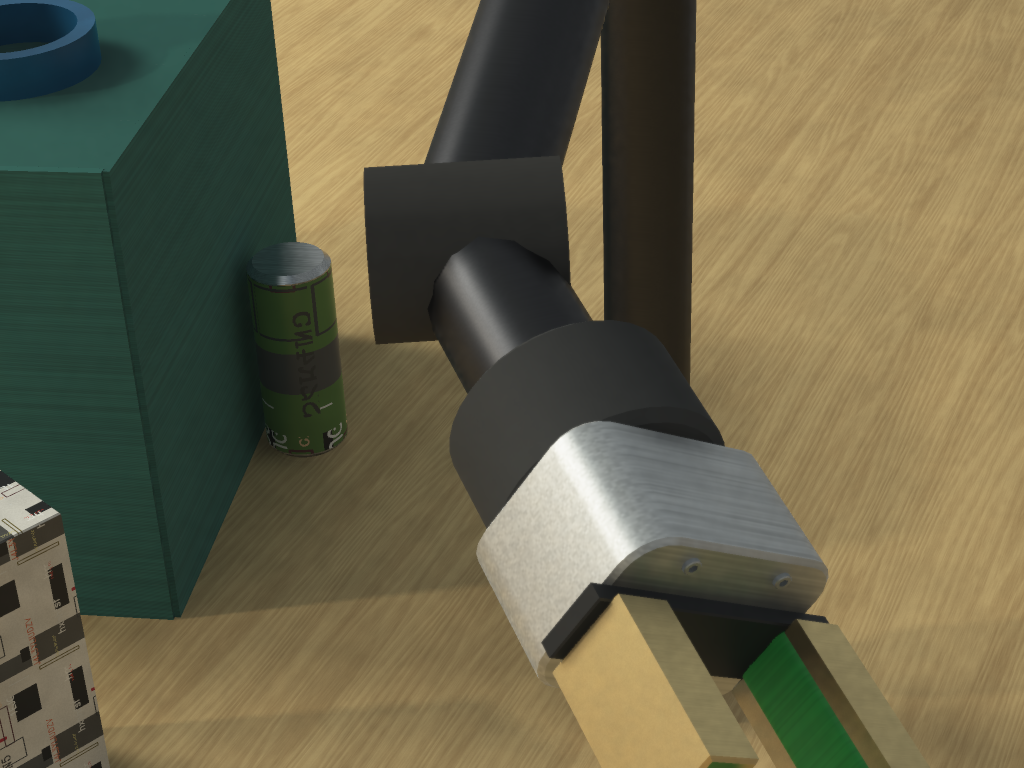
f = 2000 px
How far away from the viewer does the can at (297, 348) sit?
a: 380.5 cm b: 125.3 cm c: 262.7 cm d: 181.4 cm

b

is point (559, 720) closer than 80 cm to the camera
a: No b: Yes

a

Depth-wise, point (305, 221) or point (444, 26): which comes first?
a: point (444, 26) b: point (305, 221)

b

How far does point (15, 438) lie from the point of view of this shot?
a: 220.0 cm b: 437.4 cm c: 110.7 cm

c

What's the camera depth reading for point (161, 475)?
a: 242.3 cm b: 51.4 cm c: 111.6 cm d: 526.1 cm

c

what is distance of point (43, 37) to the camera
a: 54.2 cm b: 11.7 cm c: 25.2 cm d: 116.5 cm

d

